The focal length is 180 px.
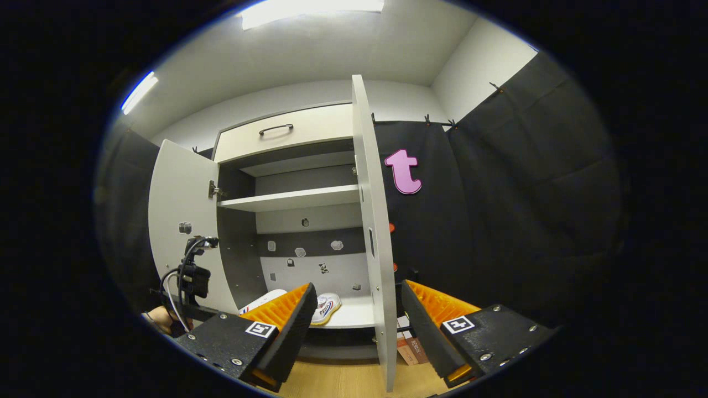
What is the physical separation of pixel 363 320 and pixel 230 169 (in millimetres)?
748

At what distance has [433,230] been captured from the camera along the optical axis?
0.86 metres

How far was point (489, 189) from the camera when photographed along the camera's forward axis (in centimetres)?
72.7

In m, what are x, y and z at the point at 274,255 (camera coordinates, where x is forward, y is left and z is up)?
(0.709, 0.364, -0.268)

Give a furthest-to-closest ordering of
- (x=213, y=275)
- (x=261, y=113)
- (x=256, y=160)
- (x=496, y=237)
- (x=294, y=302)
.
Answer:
1. (x=261, y=113)
2. (x=496, y=237)
3. (x=256, y=160)
4. (x=213, y=275)
5. (x=294, y=302)

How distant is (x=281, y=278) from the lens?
0.69 metres

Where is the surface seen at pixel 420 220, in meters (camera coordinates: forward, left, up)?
(0.874, -0.342, -0.103)

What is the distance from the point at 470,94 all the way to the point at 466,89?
4.52 inches

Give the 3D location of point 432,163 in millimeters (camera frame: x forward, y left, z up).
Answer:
(933, -447, 262)

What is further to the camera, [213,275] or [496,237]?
[496,237]

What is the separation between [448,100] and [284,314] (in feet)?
7.46

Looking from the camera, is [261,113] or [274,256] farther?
[261,113]

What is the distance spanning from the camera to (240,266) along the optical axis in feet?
1.74

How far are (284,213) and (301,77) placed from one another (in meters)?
2.05

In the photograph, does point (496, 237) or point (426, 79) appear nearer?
point (496, 237)

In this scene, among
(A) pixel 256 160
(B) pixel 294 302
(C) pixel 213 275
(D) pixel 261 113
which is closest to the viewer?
(B) pixel 294 302

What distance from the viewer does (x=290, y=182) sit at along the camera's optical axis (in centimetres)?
73.6

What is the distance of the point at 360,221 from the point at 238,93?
2553mm

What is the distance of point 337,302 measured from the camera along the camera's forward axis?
559 mm

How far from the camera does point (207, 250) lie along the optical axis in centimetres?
36.2

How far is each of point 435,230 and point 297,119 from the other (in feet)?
2.79

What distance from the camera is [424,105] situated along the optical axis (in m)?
1.65

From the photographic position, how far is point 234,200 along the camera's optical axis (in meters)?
0.47
